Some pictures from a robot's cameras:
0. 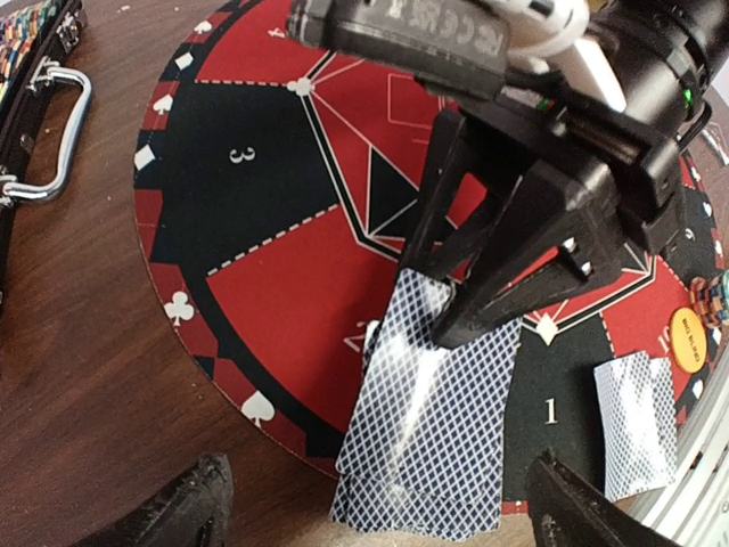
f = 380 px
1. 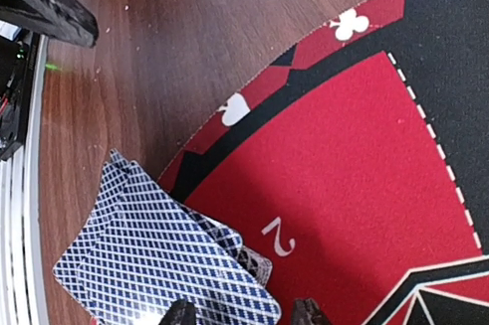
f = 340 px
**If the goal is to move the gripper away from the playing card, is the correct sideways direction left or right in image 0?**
left

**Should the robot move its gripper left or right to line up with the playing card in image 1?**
left

